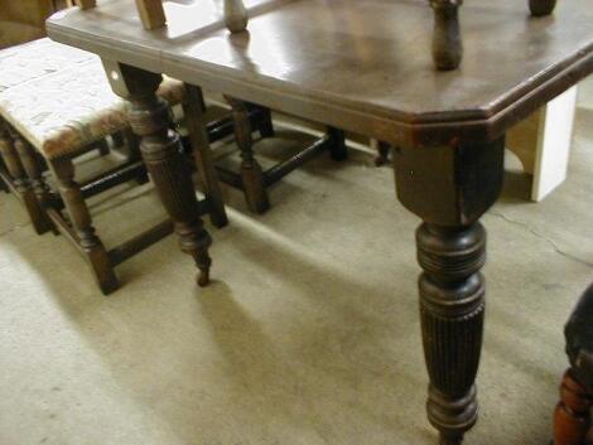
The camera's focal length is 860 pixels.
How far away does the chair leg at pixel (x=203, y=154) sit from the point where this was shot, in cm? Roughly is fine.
264 cm.
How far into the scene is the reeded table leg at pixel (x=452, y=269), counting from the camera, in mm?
1647 mm.
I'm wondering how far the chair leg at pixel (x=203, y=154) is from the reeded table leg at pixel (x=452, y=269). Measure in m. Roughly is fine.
1.19 m.
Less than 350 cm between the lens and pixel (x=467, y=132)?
Yes.
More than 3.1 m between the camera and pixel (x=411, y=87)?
No.
